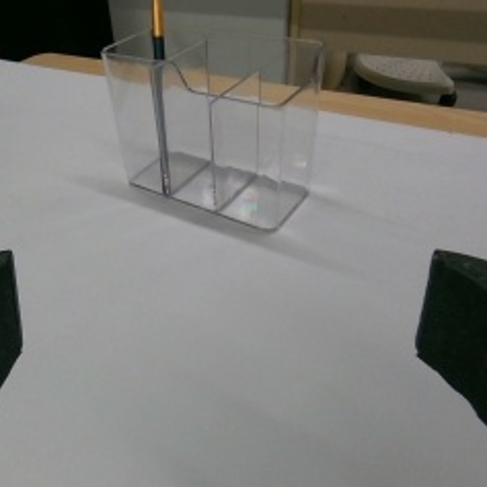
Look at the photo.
**In the real world, how wide is the organiser @ (212, 103)? Answer in millimetres. A rough figure will do.**
132 mm.

**distance camera the organiser @ (212, 103)
Answer in millimetres. A rough figure will do.**
249 mm.

